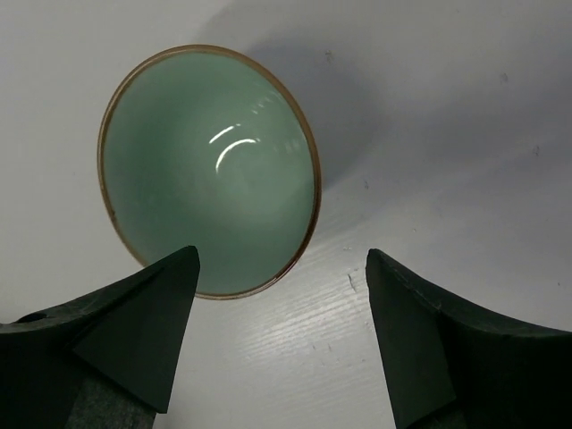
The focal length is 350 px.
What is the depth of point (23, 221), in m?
0.292
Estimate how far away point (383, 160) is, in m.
0.194
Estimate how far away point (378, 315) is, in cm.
12.8
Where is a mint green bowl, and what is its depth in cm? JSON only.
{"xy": [209, 164], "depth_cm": 21.5}
